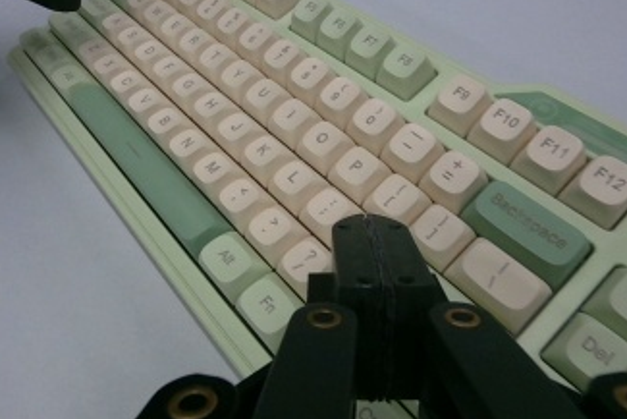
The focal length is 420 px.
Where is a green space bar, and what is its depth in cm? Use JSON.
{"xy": [186, 211], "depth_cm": 15.9}
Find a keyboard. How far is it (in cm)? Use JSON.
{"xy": [259, 120], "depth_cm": 18.0}
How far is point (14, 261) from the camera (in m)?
0.19
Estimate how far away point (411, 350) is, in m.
0.08
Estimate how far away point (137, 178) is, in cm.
17.1
